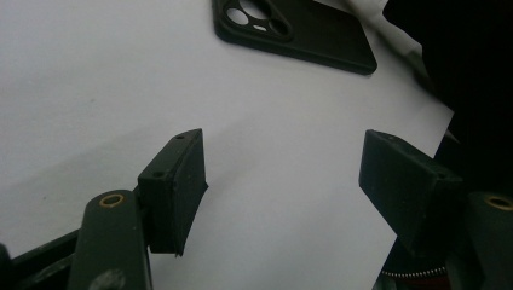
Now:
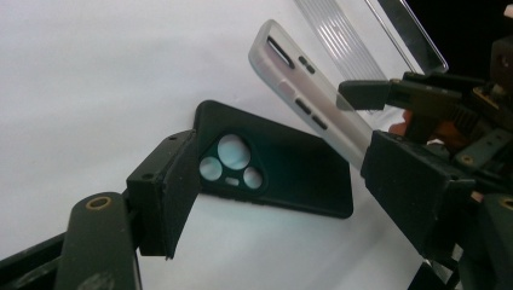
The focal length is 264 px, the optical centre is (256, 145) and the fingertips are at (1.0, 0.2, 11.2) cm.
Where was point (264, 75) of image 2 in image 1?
out of view
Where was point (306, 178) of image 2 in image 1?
[326, 34]
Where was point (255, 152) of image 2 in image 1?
[274, 8]
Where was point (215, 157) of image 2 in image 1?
[238, 9]
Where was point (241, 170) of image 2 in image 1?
[265, 20]
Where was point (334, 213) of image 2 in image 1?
[361, 65]
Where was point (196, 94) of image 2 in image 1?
out of view
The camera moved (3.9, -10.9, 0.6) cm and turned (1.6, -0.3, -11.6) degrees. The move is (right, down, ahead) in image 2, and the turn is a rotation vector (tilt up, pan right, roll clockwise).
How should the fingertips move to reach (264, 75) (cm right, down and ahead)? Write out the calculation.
Same point in image 1: out of view, so can't triangulate
Depth ≈ 12.9 cm
Right of the camera = (x - centre x) * depth / focal length = (264 - 256) * 12.9 / 264 = 0.4 cm
Down from the camera = (y - centre y) * depth / focal length = (75 - 145) * 12.9 / 264 = -3.4 cm
Offset = (right, down, depth) - fingertips = (0.4, -3.4, 12.9) - (1.0, 0.2, 11.2) = (-0.6, -3.6, 1.7) cm
If I closed now, would that point be between the fingertips? no
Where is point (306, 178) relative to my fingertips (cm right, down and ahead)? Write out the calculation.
Same point in image 1: (326, 34)
Lens distortion: small
With the camera's turn undone = (326, 34) rotated by (-1.6, 0.3, 11.6) degrees = (347, 59)
Parallax in y = 59 - 178 = -119 px
Pixels from centre = 59 - 145 = -86 px
Depth = (focal length * move down - pixels from centre * move ahead) / parallax = (264 * (-10.9) - (-86) * 0.6) / (-119) = (-2877.6 - (-51.6)) / (-119) = -2826 / (-119) = 23.7 cm
Right of the camera = (x - centre x) * depth / focal length = (306 - 256) * 23.7 / 264 = 4.5 cm
Down from the camera = (y - centre y) * depth / focal length = (178 - 145) * 23.7 / 264 = 3.0 cm
Offset = (right, down, depth) - fingertips = (4.5, 3.0, 23.7) - (1.0, 0.2, 11.2) = (3.5, 2.8, 12.5) cm
If I closed now, would that point be between the fingertips? no
